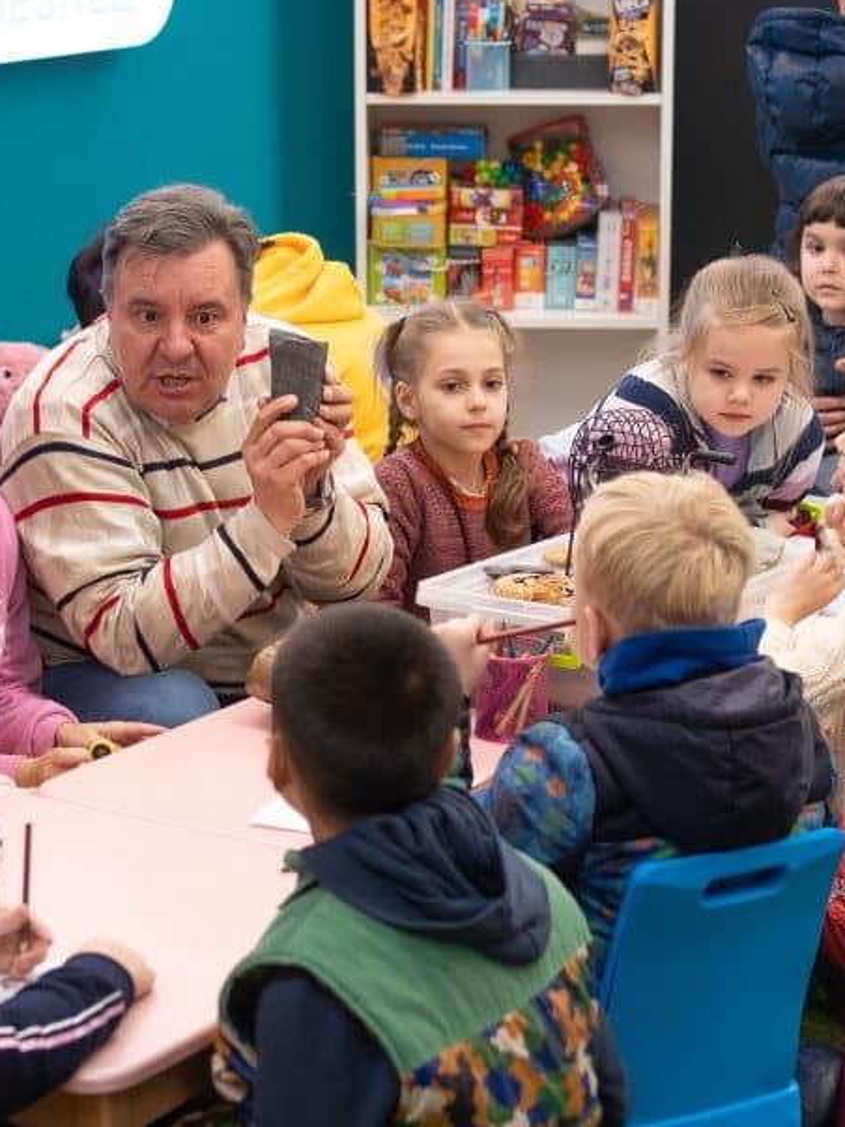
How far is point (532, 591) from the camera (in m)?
3.363
